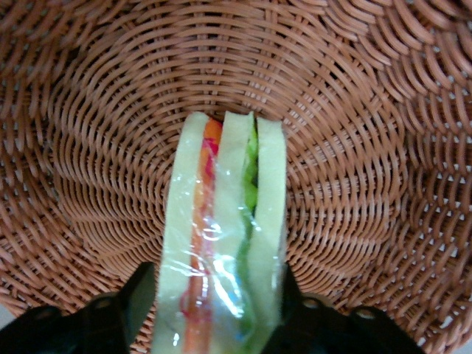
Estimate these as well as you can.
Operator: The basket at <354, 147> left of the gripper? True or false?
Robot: false
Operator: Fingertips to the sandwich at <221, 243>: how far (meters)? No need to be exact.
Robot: 0.05 m from the fingertips.
